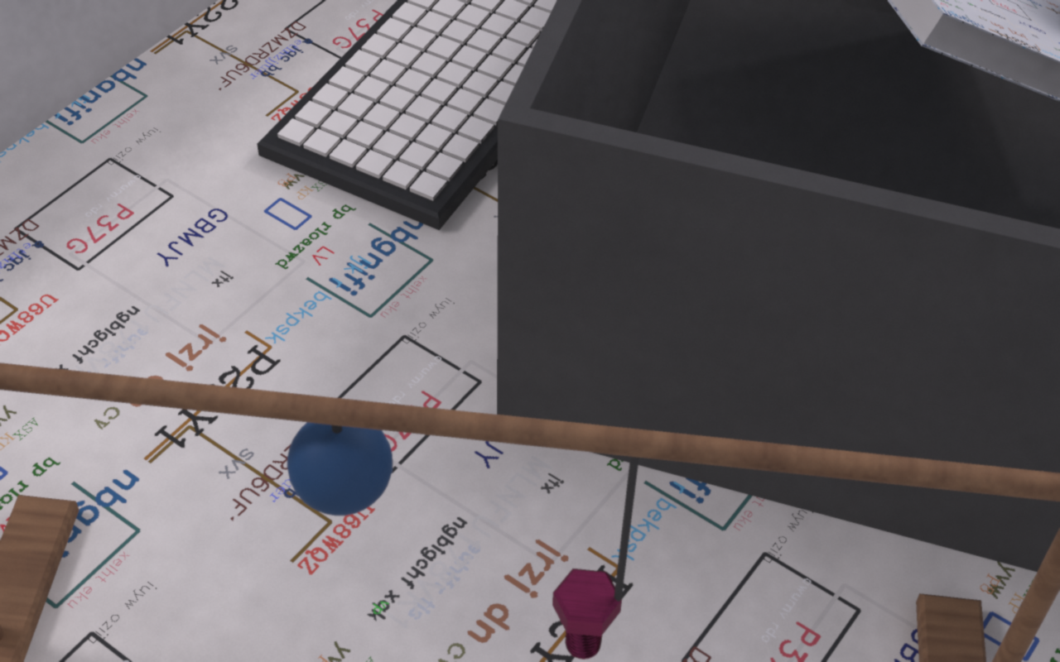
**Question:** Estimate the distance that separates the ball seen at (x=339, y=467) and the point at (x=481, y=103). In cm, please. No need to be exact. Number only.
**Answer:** 45

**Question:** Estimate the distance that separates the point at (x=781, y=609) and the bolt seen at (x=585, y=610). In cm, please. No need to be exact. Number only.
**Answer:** 16

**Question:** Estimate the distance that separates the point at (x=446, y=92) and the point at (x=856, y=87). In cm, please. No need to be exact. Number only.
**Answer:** 27

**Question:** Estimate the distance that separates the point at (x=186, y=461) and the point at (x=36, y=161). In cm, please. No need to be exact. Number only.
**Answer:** 26

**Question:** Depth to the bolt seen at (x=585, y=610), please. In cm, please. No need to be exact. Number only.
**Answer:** 64

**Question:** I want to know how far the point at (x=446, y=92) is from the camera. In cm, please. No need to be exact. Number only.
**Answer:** 98

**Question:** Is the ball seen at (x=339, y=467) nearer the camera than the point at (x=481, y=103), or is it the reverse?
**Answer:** ball seen at (x=339, y=467)

